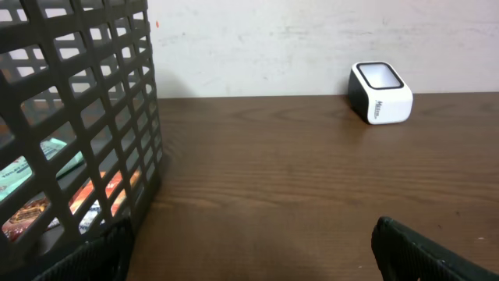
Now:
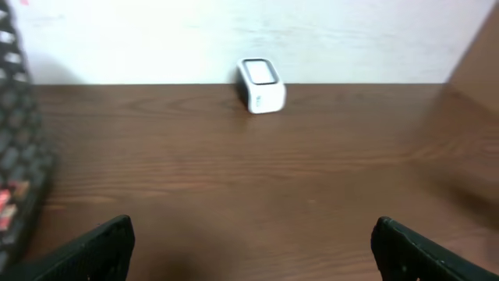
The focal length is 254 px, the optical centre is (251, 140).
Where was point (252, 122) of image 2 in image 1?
[370, 134]
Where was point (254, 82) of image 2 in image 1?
[373, 86]
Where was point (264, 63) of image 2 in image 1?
[384, 66]
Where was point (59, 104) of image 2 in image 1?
[174, 113]
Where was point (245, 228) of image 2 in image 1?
hidden
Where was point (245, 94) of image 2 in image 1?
[361, 102]
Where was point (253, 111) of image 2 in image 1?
[371, 121]
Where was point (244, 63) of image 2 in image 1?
[359, 67]
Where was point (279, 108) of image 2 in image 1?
[404, 118]
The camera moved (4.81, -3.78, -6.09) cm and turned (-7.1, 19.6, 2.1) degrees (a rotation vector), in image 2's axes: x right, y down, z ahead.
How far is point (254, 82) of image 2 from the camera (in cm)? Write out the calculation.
Same point in image 1: (373, 86)
Lens distortion: small
With the camera's turn undone = (373, 86) rotated by (7.1, -19.6, -2.1) degrees = (278, 56)
Disparity in y = 56 - 82 = -26 px
Pixels from centre = 56 - 140 = -84 px
Depth = (focal length * move down - pixels from centre * move ahead) / disparity = (254 * (-3.78) - (-84) * (-6.09)) / (-26) = (-960.12 - 511.56) / (-26) = -1471.68 / (-26) = 56.6 cm
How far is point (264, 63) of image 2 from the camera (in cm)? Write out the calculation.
Same point in image 1: (384, 66)
Lens distortion: small
With the camera's turn undone = (384, 66) rotated by (7.1, -19.6, -2.1) degrees = (287, 37)
Disparity in y = 37 - 63 = -26 px
Pixels from centre = 37 - 140 = -103 px
Depth = (focal length * move down - pixels from centre * move ahead) / disparity = (254 * (-3.78) - (-103) * (-6.09)) / (-26) = (-960.12 - 627.27) / (-26) = -1587.39 / (-26) = 61.1 cm
